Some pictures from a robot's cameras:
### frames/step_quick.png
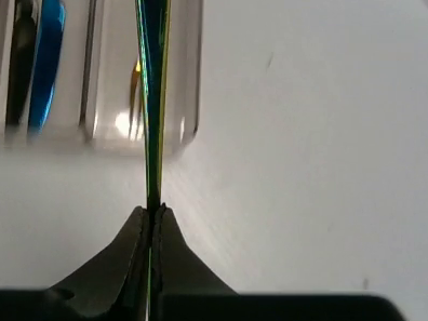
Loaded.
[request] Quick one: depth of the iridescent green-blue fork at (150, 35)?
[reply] The camera is 115 millimeters from the iridescent green-blue fork at (150, 35).
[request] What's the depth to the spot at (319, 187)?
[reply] 373 millimeters or so.
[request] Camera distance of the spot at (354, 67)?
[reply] Maybe 400 millimeters.
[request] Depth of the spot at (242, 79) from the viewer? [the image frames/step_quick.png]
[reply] About 375 millimeters from the camera.
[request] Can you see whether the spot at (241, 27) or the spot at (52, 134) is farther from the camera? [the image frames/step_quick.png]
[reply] My answer is the spot at (241, 27).
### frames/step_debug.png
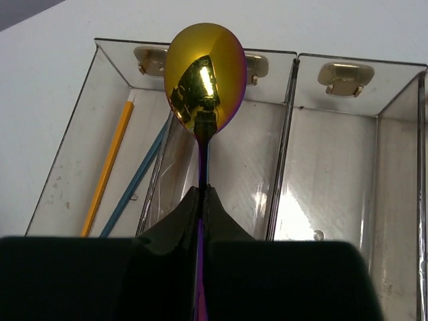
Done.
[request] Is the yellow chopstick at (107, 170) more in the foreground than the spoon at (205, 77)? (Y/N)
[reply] N.
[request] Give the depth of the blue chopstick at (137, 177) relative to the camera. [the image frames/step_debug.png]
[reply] Roughly 233 millimeters from the viewpoint.
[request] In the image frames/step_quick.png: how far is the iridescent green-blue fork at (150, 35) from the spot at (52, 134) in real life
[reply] About 245 millimeters, straight-line.
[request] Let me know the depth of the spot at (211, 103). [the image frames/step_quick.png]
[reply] The camera is 365 millimeters from the spot at (211, 103).
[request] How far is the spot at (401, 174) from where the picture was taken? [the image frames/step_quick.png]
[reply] Somewhere near 391 millimeters.
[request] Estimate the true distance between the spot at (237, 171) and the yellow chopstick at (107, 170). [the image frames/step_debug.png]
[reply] Estimated: 118 millimeters.
